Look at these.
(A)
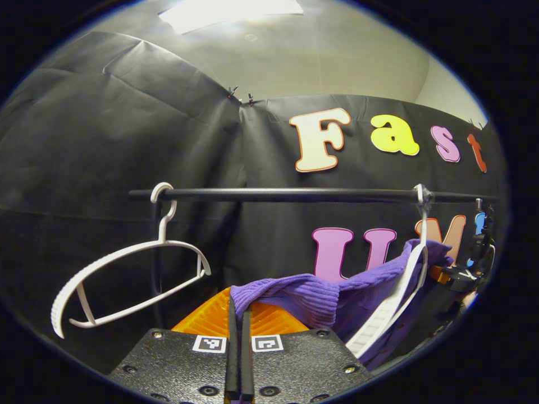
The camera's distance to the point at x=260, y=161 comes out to 766 mm.
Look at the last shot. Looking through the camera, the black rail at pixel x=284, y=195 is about 191 mm away.
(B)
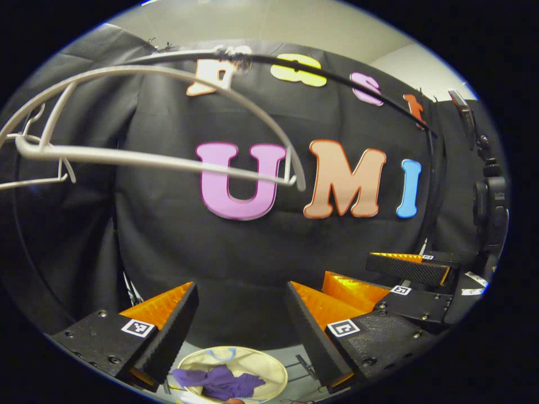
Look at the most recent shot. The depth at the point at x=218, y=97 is 528 mm.
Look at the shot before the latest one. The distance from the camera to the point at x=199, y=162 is 531 mm.
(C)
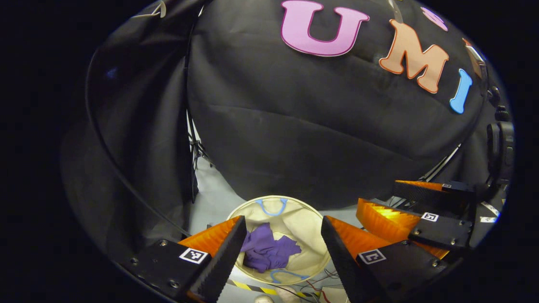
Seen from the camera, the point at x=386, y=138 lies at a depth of 481 mm.
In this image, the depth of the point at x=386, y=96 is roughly 388 mm.
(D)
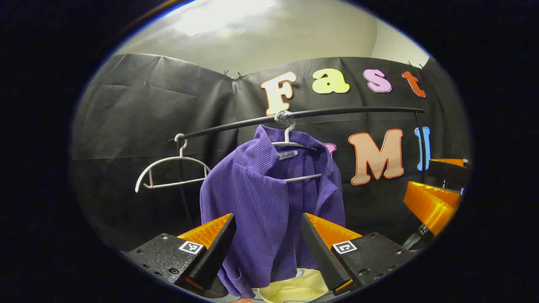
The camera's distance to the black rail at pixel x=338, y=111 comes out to 281 mm.
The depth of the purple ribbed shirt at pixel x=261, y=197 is 221 mm.
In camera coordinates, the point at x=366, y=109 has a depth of 259 mm.
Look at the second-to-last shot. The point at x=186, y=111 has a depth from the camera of 626 mm.
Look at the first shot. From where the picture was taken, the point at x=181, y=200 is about 208 mm away.
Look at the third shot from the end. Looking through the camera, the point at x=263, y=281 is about 573 mm away.
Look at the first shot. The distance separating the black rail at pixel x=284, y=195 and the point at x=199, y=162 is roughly 436 mm.
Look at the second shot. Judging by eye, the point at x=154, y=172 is 532 mm from the camera.
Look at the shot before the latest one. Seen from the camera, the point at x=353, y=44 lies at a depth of 323 mm.
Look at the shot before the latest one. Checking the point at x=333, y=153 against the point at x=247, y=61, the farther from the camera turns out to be the point at x=333, y=153.
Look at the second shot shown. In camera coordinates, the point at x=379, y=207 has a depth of 576 mm.
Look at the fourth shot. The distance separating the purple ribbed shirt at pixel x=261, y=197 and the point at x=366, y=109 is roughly 342 mm.
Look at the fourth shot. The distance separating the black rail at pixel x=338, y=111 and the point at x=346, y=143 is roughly 376 mm.
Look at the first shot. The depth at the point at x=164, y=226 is 207 mm.
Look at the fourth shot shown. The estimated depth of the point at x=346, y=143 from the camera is 584 mm.
